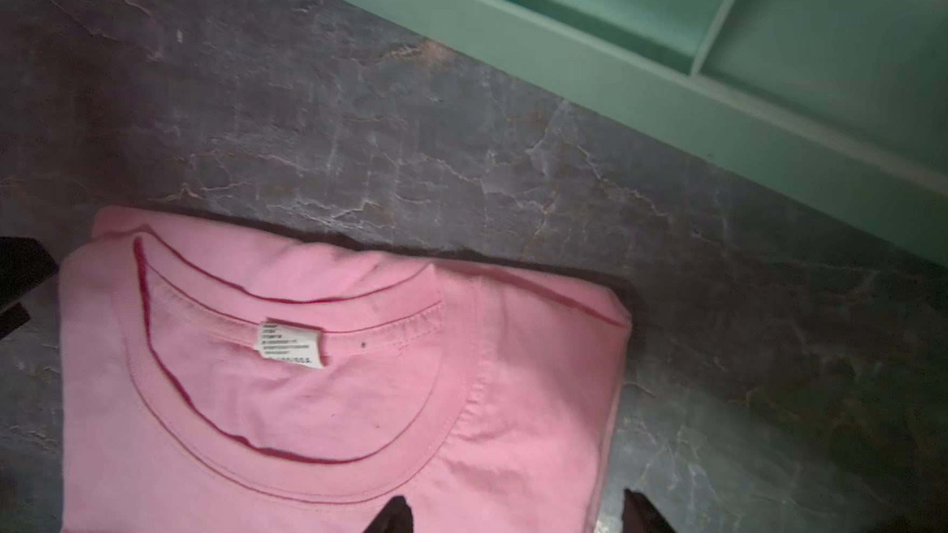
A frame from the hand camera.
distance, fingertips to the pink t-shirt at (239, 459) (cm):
16.6
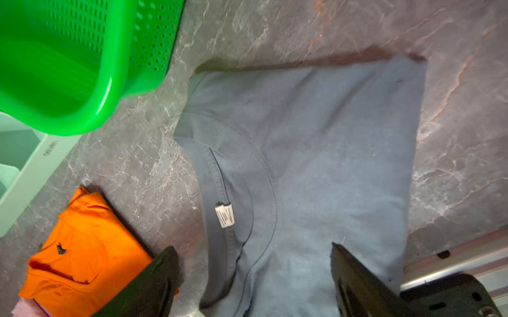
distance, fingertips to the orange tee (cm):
33.4
